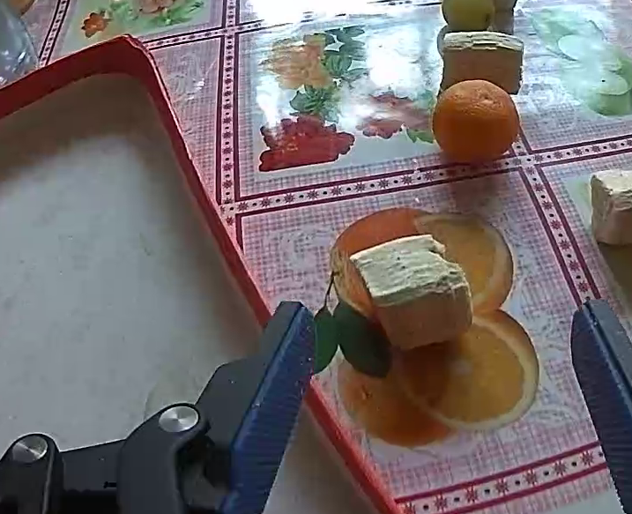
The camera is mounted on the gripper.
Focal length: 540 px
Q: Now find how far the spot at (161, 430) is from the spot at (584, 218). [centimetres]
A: 17.6 centimetres
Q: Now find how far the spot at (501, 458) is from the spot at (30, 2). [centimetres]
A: 38.2 centimetres
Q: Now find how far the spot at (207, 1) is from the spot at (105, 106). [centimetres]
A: 9.9 centimetres
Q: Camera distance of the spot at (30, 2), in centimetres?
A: 31.2 centimetres
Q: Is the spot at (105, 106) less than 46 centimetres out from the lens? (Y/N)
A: Y
